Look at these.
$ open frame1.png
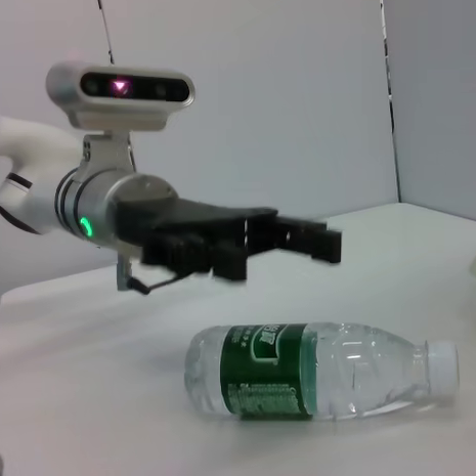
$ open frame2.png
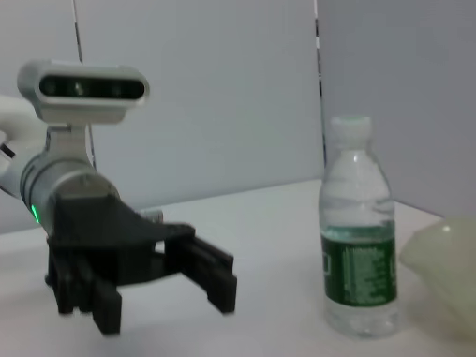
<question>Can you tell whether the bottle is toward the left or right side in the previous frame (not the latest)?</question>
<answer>right</answer>
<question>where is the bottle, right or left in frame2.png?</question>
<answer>right</answer>
